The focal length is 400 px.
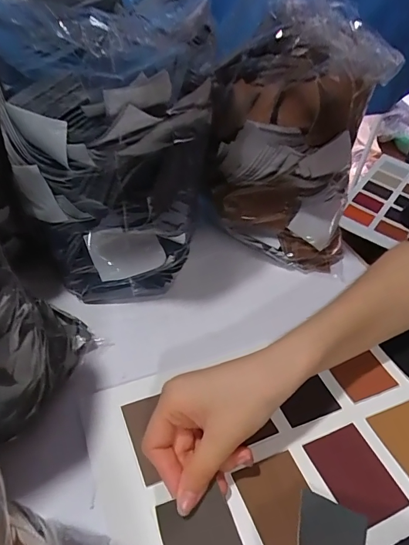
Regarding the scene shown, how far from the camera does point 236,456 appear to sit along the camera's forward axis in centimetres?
25.3

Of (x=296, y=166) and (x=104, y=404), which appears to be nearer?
(x=104, y=404)

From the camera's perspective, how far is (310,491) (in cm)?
25.8

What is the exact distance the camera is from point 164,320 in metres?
0.390

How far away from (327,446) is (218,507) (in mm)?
99

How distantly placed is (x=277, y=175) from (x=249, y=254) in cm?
10.2

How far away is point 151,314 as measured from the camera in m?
0.395

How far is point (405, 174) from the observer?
1073 millimetres

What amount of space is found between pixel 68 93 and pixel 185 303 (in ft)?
0.672

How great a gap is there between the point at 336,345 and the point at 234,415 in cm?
9.4

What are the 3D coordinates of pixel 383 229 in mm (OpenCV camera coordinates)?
(412, -95, 927)

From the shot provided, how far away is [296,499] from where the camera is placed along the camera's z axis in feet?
0.838

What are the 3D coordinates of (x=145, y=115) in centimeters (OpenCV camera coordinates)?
(-4.2, -11.0, 30.0)

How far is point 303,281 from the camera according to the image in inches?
17.49

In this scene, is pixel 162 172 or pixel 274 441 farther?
pixel 162 172

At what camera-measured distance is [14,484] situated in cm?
25.1

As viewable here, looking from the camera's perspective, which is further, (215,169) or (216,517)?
(215,169)

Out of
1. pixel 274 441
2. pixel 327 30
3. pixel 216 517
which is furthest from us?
pixel 327 30

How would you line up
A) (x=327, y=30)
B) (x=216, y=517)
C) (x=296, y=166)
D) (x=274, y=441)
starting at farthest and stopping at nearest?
(x=296, y=166), (x=327, y=30), (x=274, y=441), (x=216, y=517)

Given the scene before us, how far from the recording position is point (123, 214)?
348 mm

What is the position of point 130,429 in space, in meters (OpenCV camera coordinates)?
(-0.057, 0.122, 0.298)

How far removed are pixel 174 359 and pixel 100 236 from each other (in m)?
0.130

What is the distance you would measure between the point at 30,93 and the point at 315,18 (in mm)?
220
